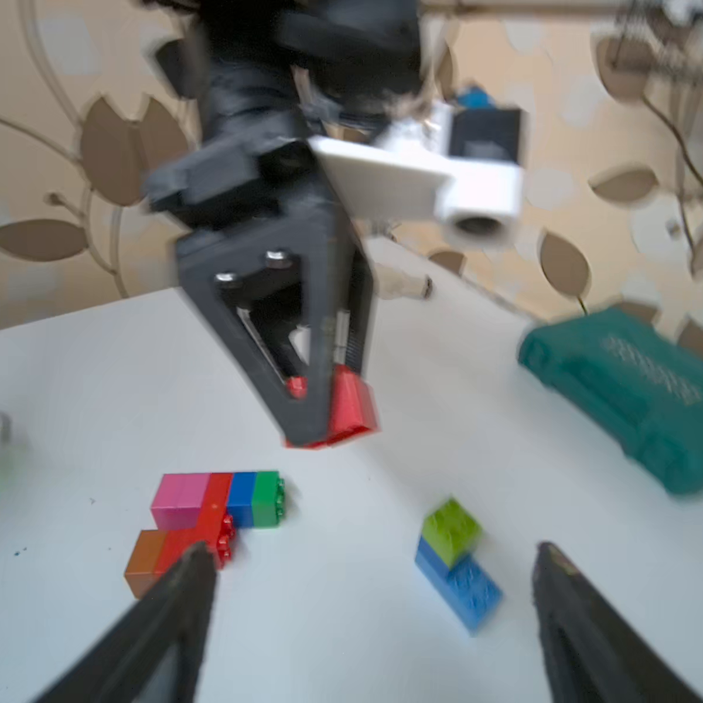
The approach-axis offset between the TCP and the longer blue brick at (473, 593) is 12.2 centimeters.
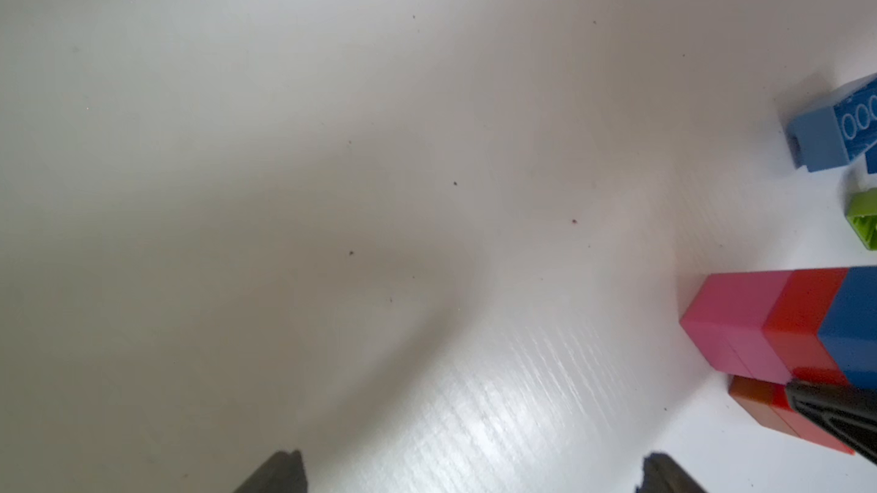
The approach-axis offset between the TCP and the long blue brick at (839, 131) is 14.8 centimeters.
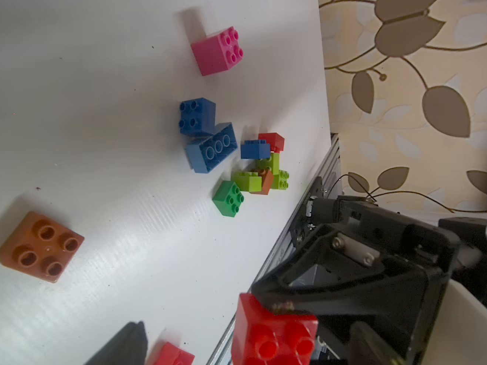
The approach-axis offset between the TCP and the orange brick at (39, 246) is 6.2 centimeters.
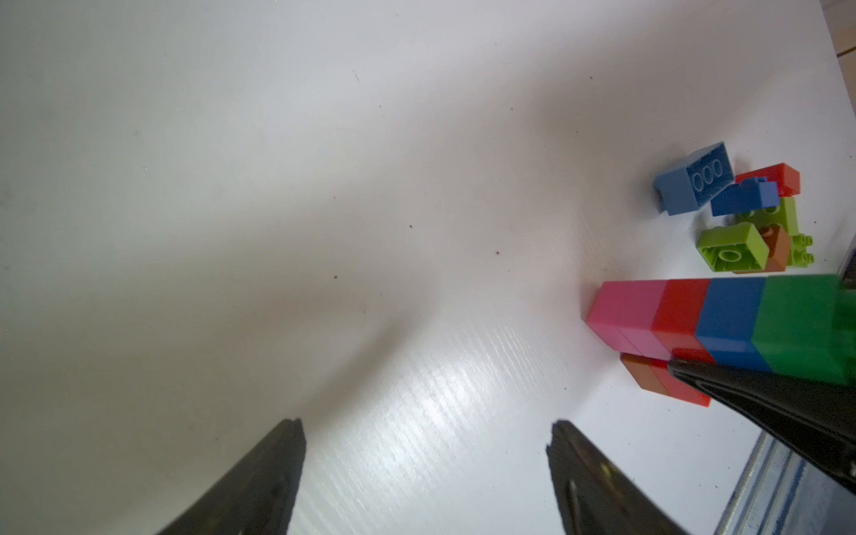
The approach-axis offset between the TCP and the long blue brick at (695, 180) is 16.2 centimeters.
